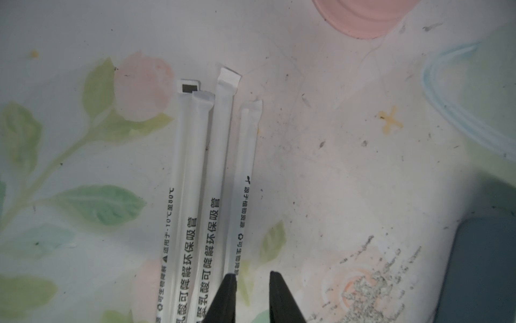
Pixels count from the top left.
The pink cup has a depth from the camera of 128mm.
In the photo, the pink cup is found to the right of the gripper.
The up/down offset of the pink cup from the tool axis, in the tool frame, is 121mm up.
